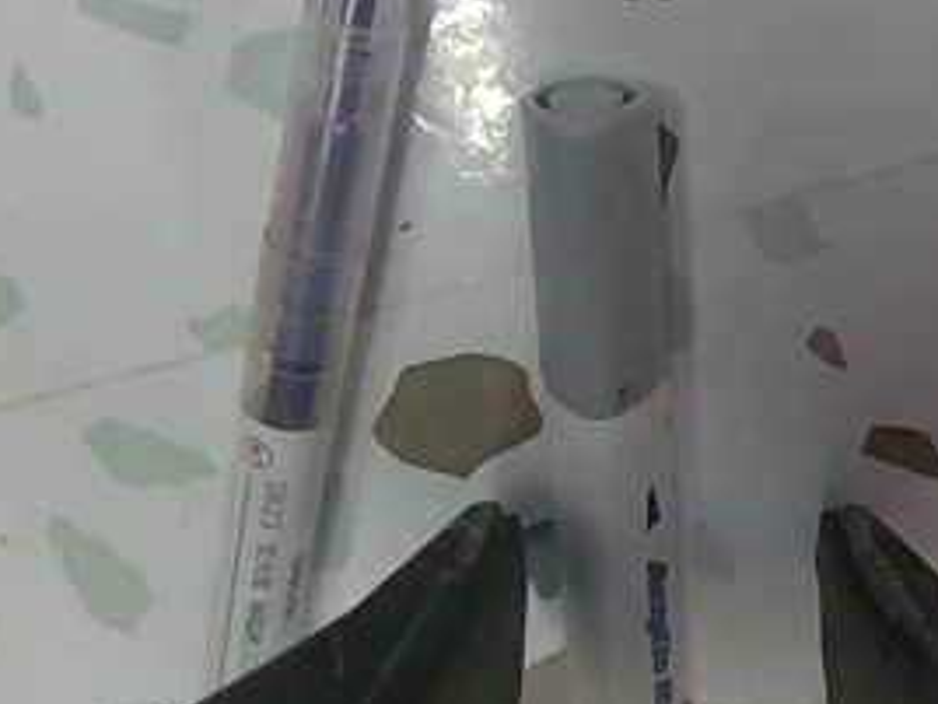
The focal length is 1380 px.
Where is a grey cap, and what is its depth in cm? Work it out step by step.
Location: (593, 131)
Endpoints: (589, 78), (609, 417)
Apparent size = √((609 − 589)² + (417 − 78)²) = 340 px
True size ≈ 3.3 cm
Depth = focal length × true size / apparent size = 1380 × 3.3 / 340 = 13.4 cm
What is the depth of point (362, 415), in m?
0.149
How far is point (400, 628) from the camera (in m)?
0.102
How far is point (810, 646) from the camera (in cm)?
16.1
